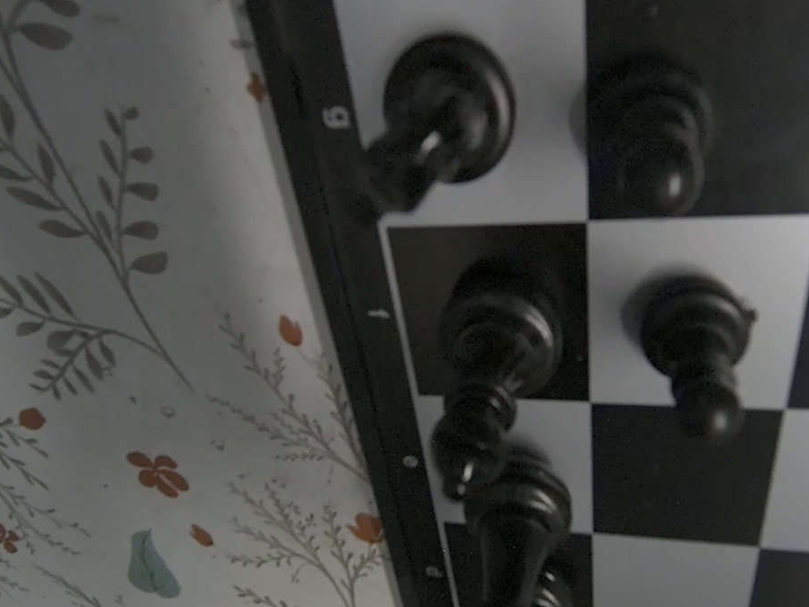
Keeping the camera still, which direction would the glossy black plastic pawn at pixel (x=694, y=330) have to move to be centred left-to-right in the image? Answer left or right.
Left
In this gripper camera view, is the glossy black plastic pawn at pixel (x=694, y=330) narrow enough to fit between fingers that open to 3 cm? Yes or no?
Yes
